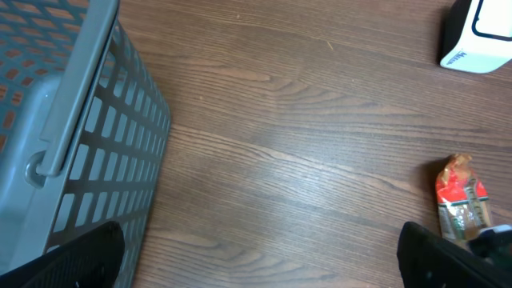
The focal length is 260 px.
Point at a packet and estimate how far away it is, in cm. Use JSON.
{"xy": [462, 203], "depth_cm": 37.9}
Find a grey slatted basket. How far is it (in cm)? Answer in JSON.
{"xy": [86, 114], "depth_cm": 16.5}
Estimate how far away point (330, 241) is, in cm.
40.0
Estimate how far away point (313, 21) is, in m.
0.464
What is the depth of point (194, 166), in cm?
42.0
